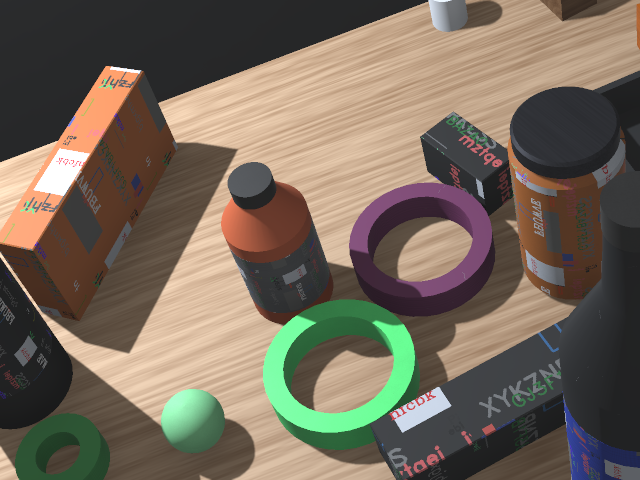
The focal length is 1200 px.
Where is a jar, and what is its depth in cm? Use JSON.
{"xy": [563, 185], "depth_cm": 73.1}
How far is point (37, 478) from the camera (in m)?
0.810
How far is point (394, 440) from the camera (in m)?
0.748
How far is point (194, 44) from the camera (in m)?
1.348
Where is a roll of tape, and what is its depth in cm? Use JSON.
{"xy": [435, 289], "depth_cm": 83.0}
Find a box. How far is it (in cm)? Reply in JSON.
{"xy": [468, 161], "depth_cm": 87.0}
